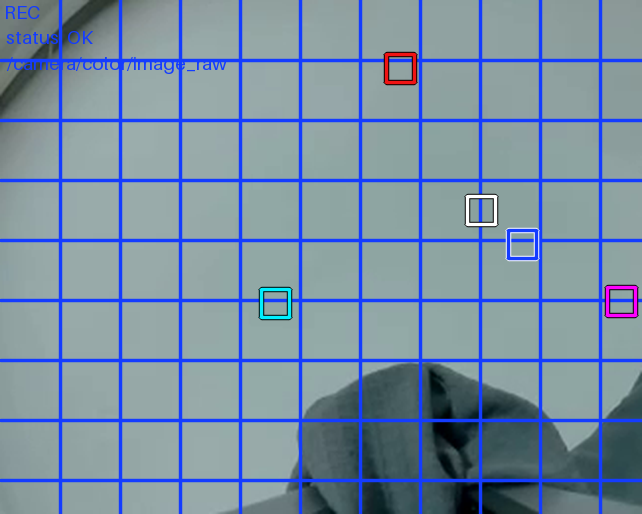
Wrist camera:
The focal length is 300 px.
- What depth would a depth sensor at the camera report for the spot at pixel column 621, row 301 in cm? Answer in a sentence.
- The scene depth at the spot at pixel column 621, row 301 is 35.0 centimetres.
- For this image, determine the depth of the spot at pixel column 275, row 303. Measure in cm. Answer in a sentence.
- From the viewpoint of this photo, the spot at pixel column 275, row 303 is 56.7 centimetres away.
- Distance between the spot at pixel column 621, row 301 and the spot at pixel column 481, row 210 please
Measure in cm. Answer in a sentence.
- The distance of the spot at pixel column 621, row 301 from the spot at pixel column 481, row 210 is about 31.4 centimetres.
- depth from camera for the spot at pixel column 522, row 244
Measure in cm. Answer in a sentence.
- The depth of the spot at pixel column 522, row 244 is 43.6 centimetres.
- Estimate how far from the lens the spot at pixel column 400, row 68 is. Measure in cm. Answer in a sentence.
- From the viewpoint of this photo, the spot at pixel column 400, row 68 is 57.3 centimetres away.
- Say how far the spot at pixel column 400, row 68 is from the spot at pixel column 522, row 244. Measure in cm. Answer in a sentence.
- The 3D distance between the spot at pixel column 400, row 68 and the spot at pixel column 522, row 244 comes to 43.7 centimetres.
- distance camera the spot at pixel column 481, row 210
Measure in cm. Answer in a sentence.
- The camera is separated from the spot at pixel column 481, row 210 by 47.1 centimetres.
